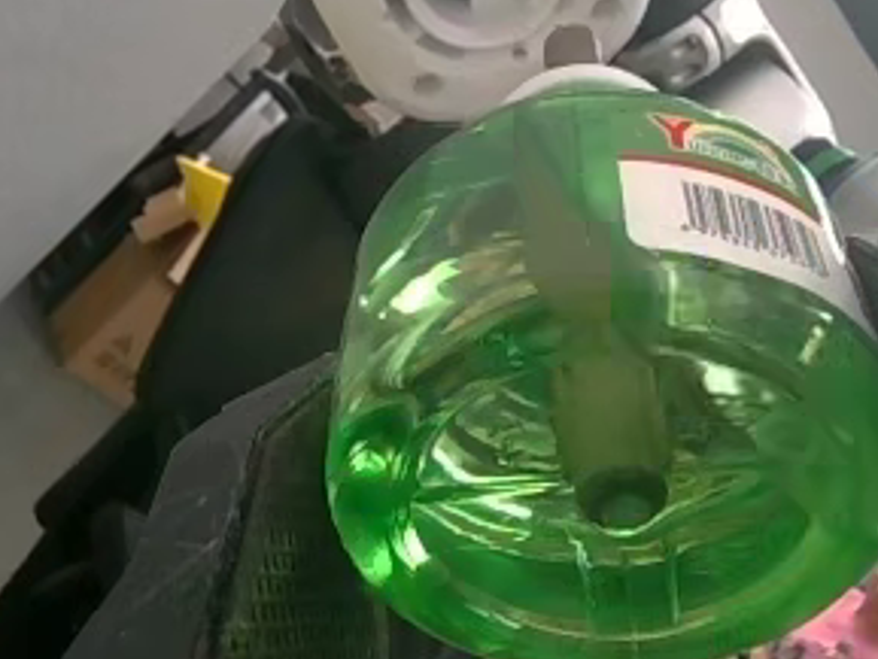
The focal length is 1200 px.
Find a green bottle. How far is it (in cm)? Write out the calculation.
Pixel: (618, 435)
Edges: (331, 493), (851, 289)
Span in pixels = √((851 − 331)² + (493 − 289)²) = 559 px
Real span ≈ 4.1 cm
Depth = focal length × real span ÷ span in pixels = 1200 × 4.1 ÷ 559 = 8.8 cm
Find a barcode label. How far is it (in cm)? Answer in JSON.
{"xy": [685, 208], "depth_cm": 8.8}
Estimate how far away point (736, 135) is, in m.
0.100
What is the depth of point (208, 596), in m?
0.071
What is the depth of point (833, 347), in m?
0.085
